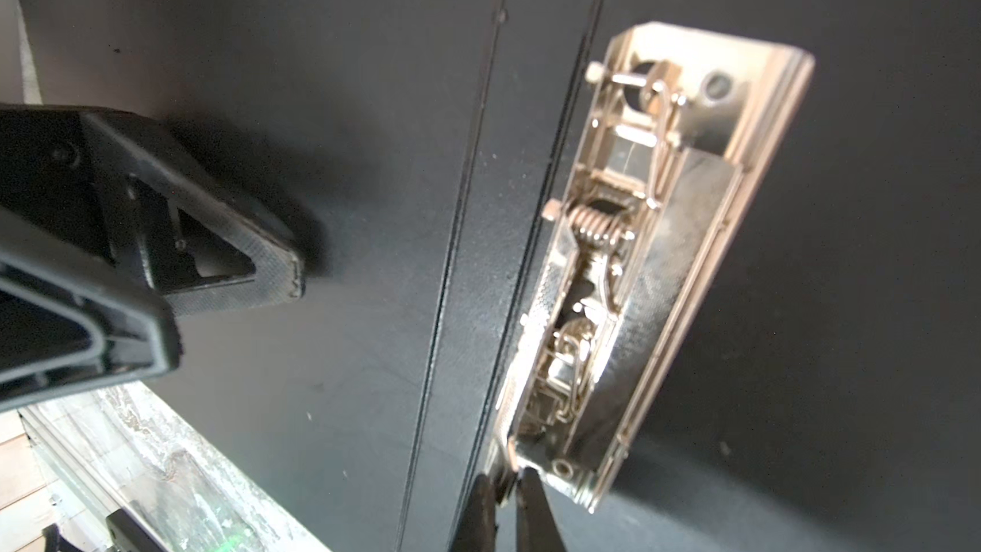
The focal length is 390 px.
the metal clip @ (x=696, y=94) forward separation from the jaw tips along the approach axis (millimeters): 9
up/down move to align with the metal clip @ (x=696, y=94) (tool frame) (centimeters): 8 up
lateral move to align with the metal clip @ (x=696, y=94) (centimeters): 3 to the right
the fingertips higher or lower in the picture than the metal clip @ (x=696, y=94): lower
